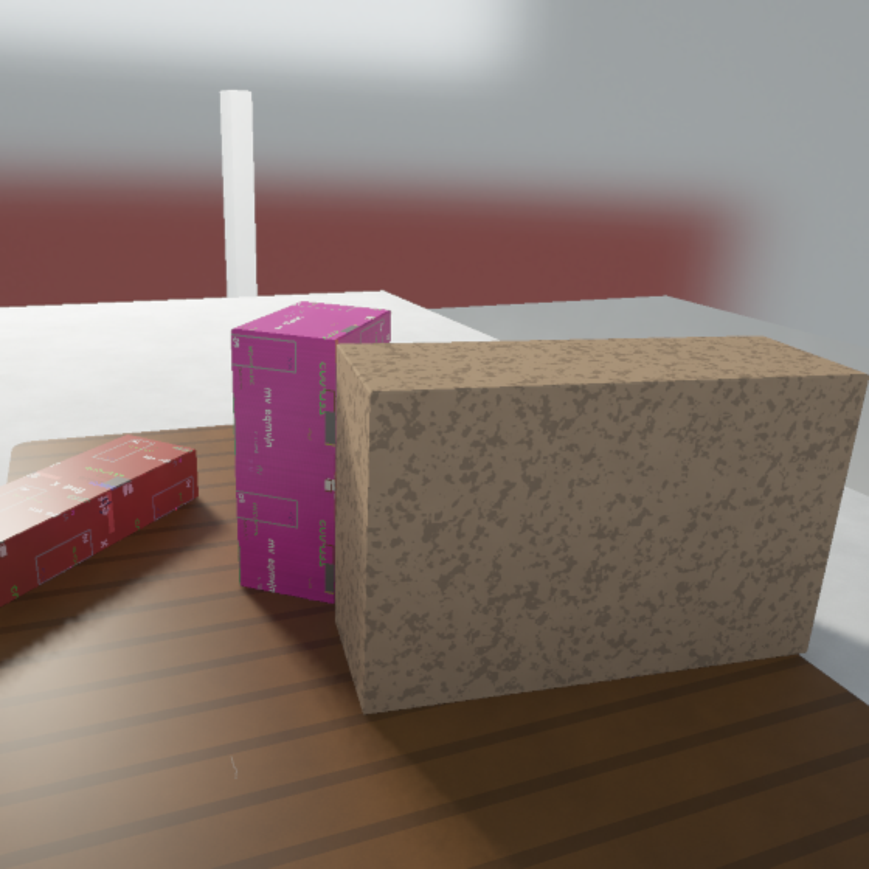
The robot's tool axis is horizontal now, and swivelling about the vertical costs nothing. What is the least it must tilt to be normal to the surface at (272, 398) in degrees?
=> Approx. 0°
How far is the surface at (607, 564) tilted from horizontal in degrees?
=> Approx. 90°
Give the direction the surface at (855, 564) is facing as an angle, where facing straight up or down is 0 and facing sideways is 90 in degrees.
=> Approx. 0°
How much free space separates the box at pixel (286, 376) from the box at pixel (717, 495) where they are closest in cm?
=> Approx. 1.5 centimeters
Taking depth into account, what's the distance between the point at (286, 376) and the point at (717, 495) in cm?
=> Approx. 19.8 centimeters
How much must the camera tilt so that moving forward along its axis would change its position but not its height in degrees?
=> Approx. 20°
